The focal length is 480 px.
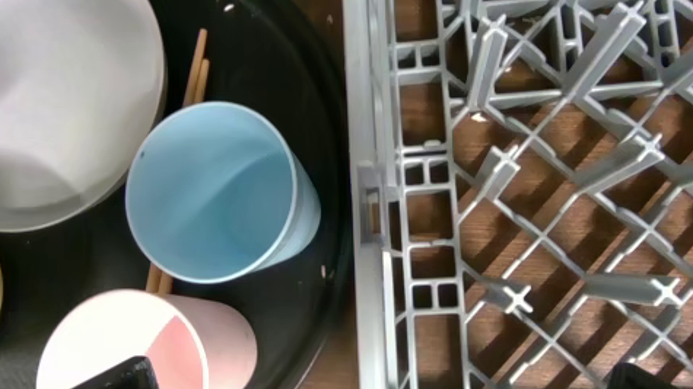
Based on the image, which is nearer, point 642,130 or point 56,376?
point 56,376

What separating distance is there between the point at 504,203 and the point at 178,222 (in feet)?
0.574

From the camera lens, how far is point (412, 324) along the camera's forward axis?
0.824ft

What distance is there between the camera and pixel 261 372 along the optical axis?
27.5 centimetres

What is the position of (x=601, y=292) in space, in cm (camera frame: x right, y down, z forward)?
(12.0, 4.6, 21.2)

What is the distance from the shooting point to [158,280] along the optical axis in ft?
0.957

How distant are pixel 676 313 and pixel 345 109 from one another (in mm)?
205

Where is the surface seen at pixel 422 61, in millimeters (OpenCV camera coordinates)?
(45, -78, 278)

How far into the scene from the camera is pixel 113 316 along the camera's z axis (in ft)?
0.728

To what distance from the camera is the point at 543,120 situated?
0.861 ft

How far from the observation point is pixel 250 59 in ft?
1.006

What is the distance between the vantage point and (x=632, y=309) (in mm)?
232

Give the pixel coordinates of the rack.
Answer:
[575, 169]

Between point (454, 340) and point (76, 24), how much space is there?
1.045ft

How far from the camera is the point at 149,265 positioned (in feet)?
0.977

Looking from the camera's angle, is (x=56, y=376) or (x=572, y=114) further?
(x=572, y=114)

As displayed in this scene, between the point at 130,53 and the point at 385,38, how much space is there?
0.585ft

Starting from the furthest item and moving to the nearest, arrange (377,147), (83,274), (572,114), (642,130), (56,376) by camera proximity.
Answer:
(83,274)
(572,114)
(642,130)
(56,376)
(377,147)
